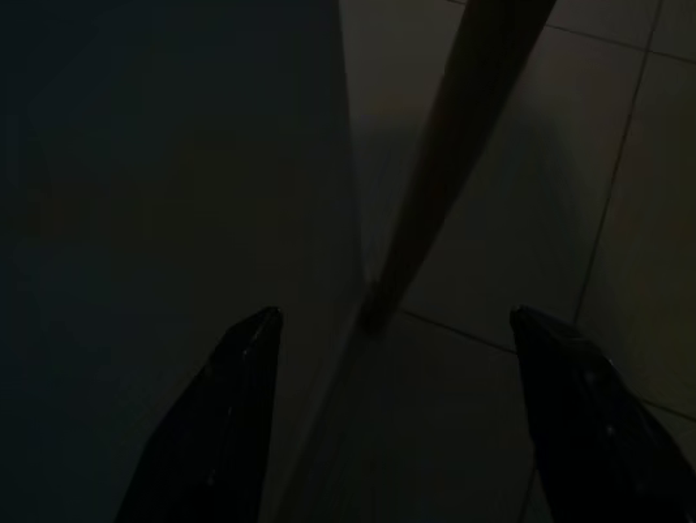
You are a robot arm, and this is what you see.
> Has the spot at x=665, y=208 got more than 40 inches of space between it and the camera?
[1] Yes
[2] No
2
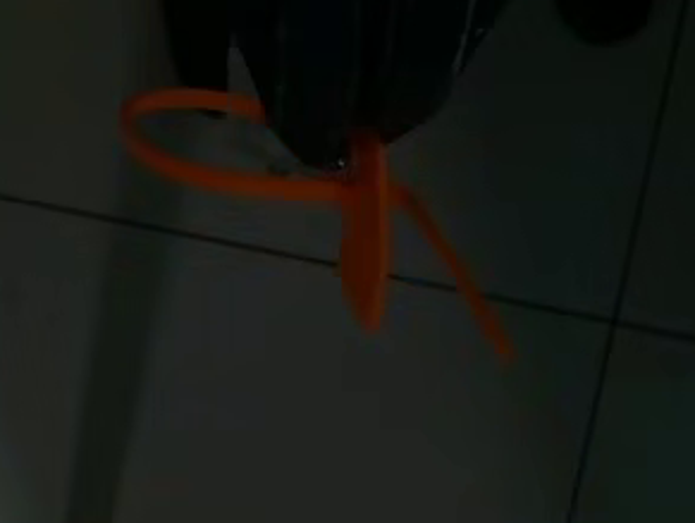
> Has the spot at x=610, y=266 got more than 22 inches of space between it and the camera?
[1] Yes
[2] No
1
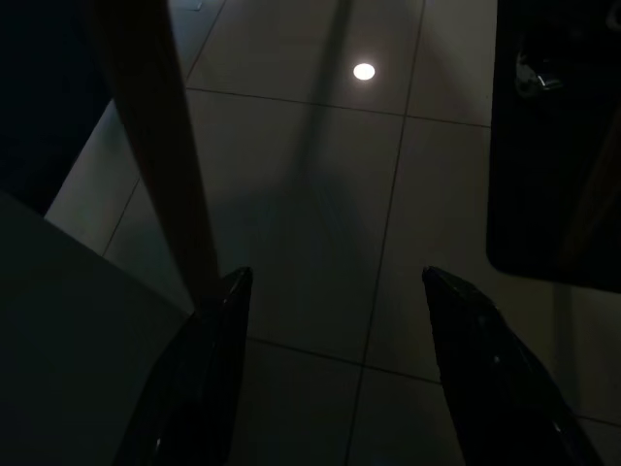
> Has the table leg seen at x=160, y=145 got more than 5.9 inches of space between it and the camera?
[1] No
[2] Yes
2
